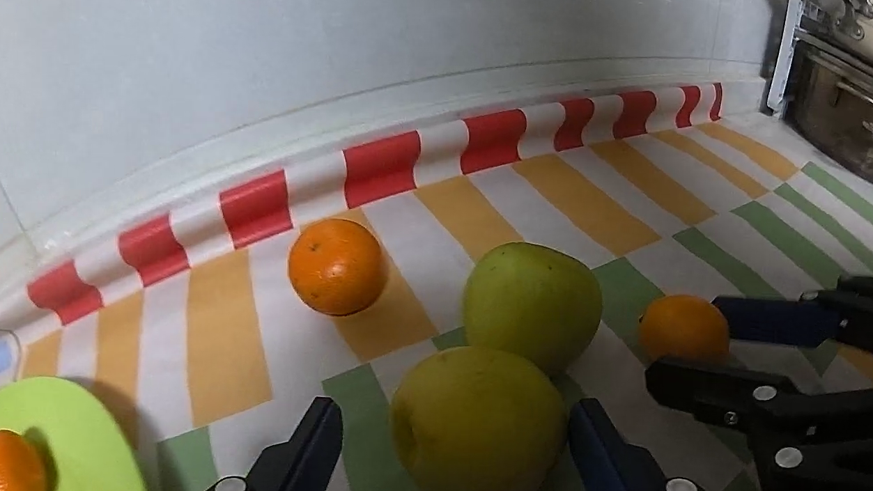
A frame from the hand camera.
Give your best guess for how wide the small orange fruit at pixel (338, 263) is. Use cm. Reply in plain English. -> Around 4.2 cm, I'd say.
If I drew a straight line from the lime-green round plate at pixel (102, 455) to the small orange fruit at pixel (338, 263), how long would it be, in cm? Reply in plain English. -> That's roughly 12.7 cm.
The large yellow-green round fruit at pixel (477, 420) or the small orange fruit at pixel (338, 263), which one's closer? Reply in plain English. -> I'd say the large yellow-green round fruit.
